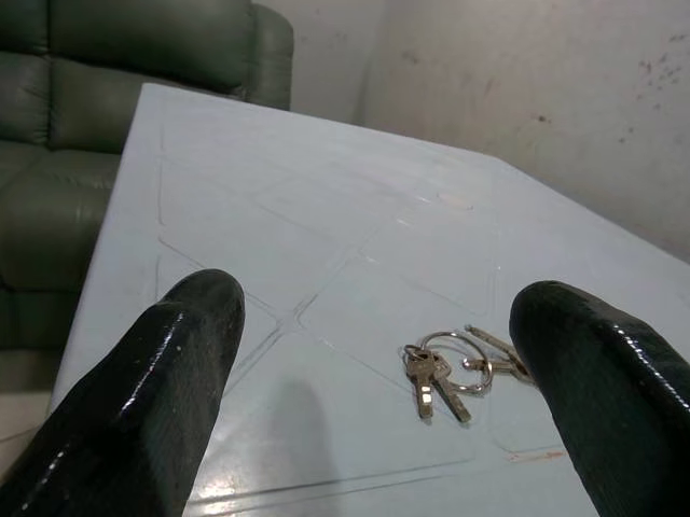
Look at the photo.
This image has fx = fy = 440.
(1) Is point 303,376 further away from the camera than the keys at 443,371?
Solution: no
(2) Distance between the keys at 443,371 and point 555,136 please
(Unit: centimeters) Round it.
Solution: around 89 centimeters
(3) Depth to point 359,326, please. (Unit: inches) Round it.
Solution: around 10 inches
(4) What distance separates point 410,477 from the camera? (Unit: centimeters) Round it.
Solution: around 17 centimeters
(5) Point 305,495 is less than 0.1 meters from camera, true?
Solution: no
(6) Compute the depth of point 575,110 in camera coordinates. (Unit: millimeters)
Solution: around 928 millimeters
